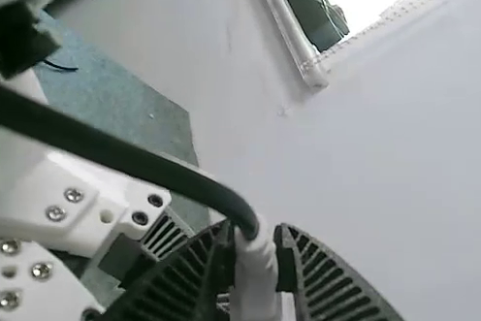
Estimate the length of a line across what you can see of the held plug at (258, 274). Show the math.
Actual span ≈ 1.1 cm
Edge pixels: (235, 274), (277, 274)
Span in the image = 277 − 235 = 42 px
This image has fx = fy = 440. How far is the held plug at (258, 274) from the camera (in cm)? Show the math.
Depth = focal length × actual span ÷ span in the image = 440 × 1.1 ÷ 42 = 11.5 cm
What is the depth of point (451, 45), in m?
0.623
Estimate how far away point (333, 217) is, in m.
0.601
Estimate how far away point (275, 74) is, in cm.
75.2
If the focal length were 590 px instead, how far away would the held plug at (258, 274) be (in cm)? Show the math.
Depth = focal length × actual span ÷ span in the image = 590 × 1.1 ÷ 42 = 15.5 cm
